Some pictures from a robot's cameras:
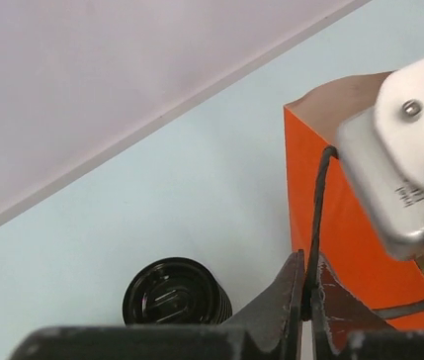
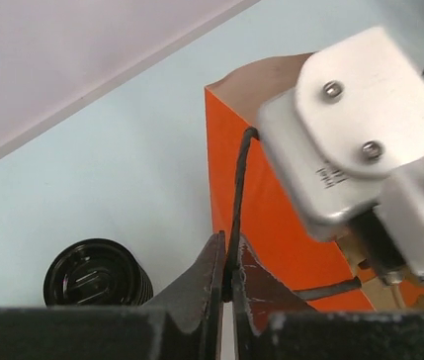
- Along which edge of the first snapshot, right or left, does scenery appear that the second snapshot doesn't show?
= left
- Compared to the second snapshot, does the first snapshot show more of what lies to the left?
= yes
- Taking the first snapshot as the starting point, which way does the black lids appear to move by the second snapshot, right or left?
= left
